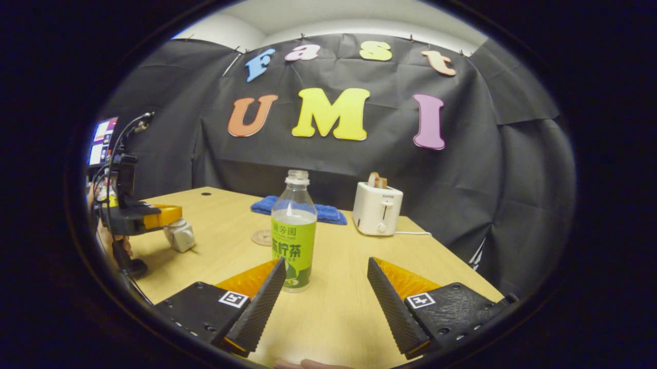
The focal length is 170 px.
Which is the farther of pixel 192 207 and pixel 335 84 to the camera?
pixel 335 84

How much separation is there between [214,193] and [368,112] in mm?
906

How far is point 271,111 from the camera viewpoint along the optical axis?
2.513 feet

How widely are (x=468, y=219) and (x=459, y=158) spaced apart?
0.351 metres

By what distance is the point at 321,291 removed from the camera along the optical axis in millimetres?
229

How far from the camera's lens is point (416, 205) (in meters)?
0.688

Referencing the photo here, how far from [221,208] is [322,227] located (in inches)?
16.10

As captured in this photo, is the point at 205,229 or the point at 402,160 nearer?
the point at 205,229

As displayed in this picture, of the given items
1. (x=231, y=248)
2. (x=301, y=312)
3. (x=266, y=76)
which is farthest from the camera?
(x=266, y=76)

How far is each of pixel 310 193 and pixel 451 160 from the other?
70.2cm

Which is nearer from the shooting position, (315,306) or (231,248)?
(315,306)

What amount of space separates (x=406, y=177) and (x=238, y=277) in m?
0.733

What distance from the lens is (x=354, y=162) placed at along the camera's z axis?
28.19 inches

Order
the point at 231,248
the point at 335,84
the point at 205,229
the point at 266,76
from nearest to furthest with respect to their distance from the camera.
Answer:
the point at 231,248, the point at 205,229, the point at 335,84, the point at 266,76

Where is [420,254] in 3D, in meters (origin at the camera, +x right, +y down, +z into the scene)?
(0.249, 0.205, 0.370)

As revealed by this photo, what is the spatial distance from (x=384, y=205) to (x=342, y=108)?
0.548 metres

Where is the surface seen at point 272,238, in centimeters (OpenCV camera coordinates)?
(-7.9, 7.7, 20.8)

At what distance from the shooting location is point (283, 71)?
738 millimetres

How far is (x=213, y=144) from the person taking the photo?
0.817 metres

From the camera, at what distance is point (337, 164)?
0.729 meters

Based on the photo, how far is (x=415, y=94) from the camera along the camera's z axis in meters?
0.610

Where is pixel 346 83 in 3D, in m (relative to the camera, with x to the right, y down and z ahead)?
(0.083, -0.611, 0.675)

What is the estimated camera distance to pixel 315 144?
736 millimetres
